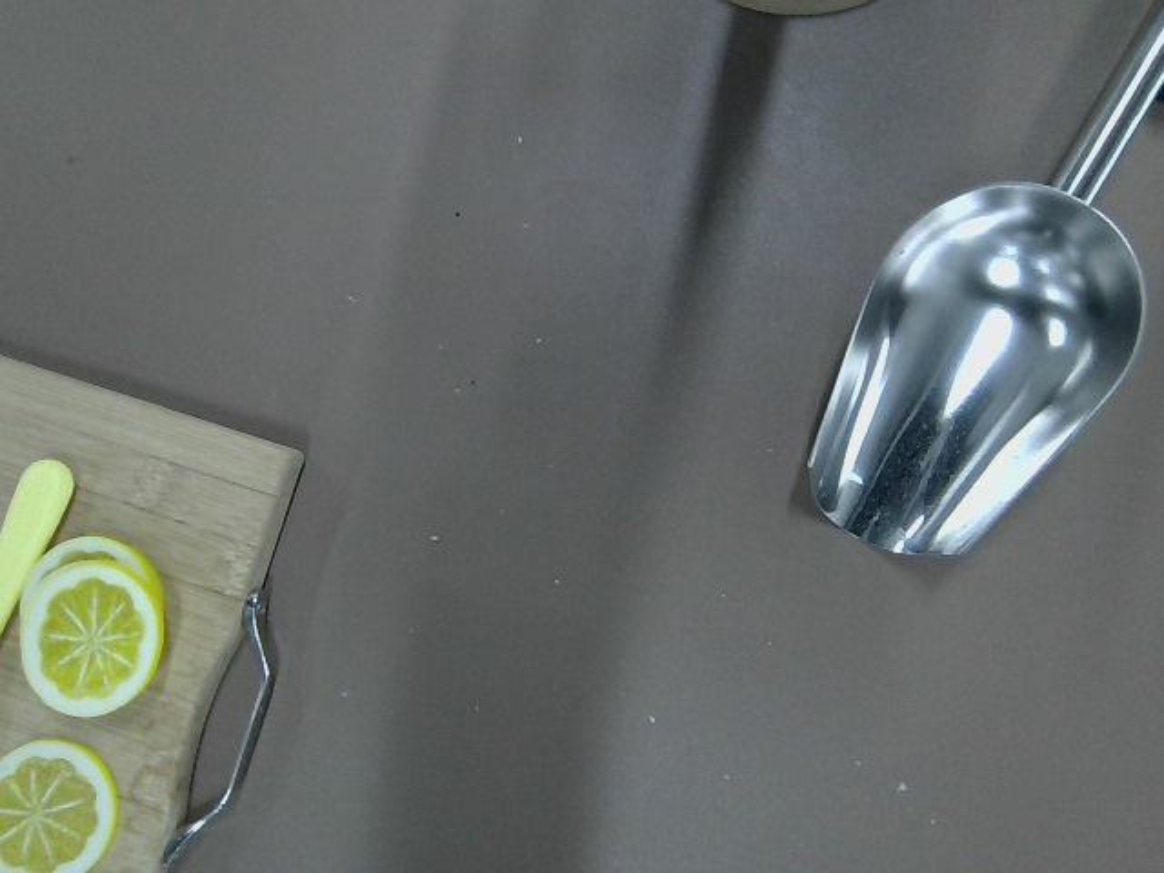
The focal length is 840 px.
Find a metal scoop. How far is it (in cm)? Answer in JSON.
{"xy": [975, 371], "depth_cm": 32.7}
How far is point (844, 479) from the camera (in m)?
0.34
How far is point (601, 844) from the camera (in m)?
0.34
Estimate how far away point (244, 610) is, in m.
0.35
